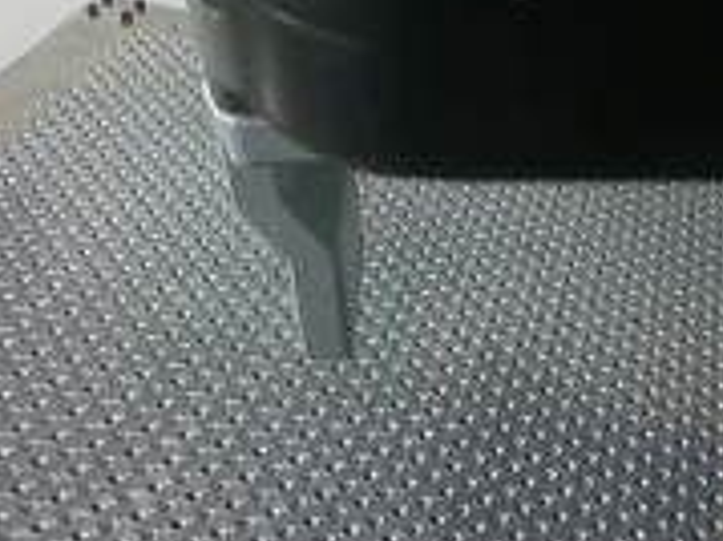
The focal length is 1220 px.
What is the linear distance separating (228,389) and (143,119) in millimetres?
322

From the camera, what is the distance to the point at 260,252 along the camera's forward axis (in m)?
0.801

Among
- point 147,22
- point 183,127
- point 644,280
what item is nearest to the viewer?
point 644,280

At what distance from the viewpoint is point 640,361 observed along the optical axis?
733 mm

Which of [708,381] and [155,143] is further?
[155,143]

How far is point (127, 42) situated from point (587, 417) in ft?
1.828

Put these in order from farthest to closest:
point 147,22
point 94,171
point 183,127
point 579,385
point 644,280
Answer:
point 147,22 → point 183,127 → point 94,171 → point 644,280 → point 579,385

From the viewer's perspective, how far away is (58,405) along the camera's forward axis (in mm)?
666

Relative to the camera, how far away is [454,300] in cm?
77.3

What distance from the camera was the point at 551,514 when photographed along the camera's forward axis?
24.38 inches

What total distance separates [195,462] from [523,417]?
0.595 ft

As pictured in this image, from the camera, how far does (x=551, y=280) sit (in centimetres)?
79.9

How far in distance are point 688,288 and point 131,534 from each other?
0.404 metres

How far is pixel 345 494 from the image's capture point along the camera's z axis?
62.3cm

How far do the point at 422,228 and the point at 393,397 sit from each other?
185 millimetres

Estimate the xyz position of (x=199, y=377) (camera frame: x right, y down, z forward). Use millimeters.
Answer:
(-89, 60, 693)

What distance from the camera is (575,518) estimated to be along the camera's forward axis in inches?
24.35

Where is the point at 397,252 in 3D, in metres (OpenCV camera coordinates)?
(0.024, -0.012, 0.813)

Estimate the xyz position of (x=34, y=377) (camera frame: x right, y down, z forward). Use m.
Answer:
(-0.176, 0.058, 0.683)

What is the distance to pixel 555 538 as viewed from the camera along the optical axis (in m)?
0.607

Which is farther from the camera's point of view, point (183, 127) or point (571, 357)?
point (183, 127)

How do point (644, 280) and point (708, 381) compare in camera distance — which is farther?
point (644, 280)

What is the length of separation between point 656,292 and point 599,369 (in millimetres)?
100
